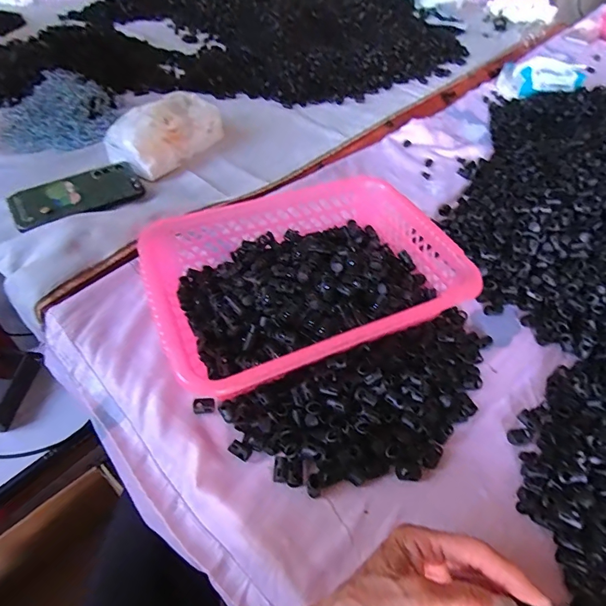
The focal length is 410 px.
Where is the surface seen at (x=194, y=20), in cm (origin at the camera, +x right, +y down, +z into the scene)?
(-26.6, -69.5, 100.2)

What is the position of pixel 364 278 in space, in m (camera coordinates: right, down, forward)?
(0.064, -0.026, 0.424)

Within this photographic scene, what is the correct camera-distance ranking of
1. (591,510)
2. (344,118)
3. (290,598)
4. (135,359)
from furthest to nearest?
(344,118) > (135,359) > (591,510) > (290,598)

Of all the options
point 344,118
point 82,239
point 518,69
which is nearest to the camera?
point 82,239

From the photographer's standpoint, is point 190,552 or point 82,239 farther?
point 82,239

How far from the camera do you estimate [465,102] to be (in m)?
0.842

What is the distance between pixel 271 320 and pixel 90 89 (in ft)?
1.920

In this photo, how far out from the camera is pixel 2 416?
2.179ft

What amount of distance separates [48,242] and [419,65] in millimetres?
879

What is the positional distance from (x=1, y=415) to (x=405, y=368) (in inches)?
26.06

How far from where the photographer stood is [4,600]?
663mm

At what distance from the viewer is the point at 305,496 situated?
0.332m

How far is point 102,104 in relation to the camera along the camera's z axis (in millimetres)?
691

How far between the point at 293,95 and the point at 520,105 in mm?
458

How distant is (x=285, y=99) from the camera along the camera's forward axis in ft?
2.590

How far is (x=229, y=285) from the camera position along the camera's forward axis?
419 millimetres

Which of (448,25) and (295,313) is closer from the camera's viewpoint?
(295,313)

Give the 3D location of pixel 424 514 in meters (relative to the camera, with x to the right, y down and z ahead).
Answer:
(0.098, 0.170, 0.328)

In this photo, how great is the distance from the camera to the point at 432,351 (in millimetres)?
411

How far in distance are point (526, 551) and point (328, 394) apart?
194 millimetres

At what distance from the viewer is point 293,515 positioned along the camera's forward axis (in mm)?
321

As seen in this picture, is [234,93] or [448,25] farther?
[448,25]

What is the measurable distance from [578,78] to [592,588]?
0.952m
